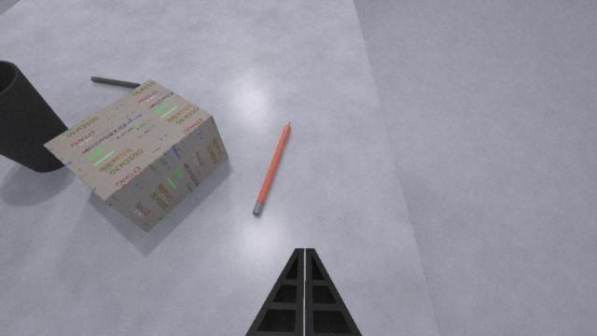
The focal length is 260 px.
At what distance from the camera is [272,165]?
0.327 meters

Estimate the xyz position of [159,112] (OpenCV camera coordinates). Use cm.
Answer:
(-15.2, -6.1, 28.4)

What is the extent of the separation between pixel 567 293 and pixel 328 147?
1.226 metres

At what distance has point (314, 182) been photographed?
324 mm

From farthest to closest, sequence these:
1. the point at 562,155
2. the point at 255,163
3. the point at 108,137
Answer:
the point at 562,155 → the point at 255,163 → the point at 108,137

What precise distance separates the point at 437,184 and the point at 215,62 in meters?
1.134

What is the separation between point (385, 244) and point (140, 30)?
60.8 cm

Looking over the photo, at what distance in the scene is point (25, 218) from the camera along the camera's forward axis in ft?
0.978

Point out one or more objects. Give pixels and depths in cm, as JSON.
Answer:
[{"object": "pen", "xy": [271, 172], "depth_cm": 32.2}, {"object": "cup", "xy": [26, 122], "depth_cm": 27.9}, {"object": "box", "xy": [143, 152], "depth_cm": 25.3}]

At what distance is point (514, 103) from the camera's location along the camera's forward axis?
59.98 inches

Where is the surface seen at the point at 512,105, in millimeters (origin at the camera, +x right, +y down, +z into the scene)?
(1257, -370, 1515)

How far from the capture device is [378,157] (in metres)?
0.346

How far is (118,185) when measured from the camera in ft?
0.761

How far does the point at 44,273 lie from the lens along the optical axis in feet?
0.868

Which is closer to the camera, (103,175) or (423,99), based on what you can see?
(103,175)

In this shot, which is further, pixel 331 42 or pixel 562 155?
pixel 562 155

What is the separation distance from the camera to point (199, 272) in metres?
0.265

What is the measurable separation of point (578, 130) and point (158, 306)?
2.049m
